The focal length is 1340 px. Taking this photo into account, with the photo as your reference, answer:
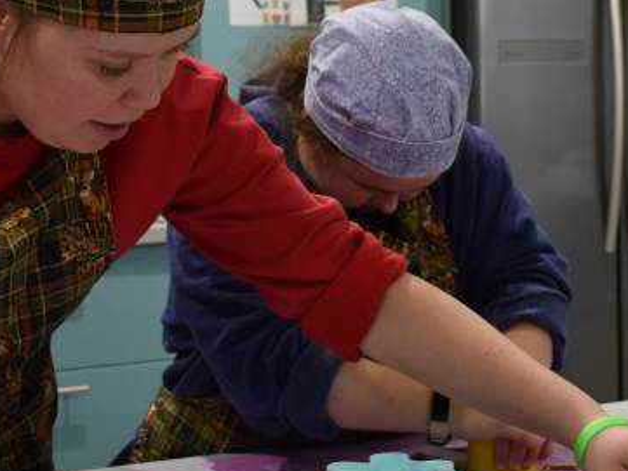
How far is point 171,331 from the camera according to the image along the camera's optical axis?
173 cm

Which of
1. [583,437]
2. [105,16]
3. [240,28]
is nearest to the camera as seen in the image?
[105,16]

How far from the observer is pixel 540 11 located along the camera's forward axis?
335 cm

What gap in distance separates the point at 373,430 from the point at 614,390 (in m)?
2.11

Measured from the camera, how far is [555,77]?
133 inches

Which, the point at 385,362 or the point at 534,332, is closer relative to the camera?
the point at 385,362

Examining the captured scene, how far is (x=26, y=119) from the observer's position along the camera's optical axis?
1149mm

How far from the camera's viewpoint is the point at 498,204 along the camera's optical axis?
69.5 inches

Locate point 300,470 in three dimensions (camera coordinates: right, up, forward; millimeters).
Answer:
(-15, -261, 1504)

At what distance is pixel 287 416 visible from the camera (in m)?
1.51

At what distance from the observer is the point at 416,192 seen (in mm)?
1642

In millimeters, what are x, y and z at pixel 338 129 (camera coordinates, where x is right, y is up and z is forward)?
(28, 122, 1535)

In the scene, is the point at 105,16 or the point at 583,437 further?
the point at 583,437

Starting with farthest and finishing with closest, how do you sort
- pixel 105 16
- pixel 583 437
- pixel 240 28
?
pixel 240 28, pixel 583 437, pixel 105 16

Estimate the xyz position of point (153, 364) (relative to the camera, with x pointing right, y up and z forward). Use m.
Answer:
(-0.37, -0.30, 3.11)

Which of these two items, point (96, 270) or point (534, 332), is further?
point (534, 332)

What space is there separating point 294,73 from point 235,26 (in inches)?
61.0

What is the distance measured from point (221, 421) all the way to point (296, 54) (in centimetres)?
47

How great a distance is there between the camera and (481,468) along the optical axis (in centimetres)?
143

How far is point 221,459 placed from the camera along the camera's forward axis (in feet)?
5.11

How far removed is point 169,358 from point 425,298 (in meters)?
1.79

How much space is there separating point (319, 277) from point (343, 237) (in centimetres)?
5

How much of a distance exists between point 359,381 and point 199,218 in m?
0.26
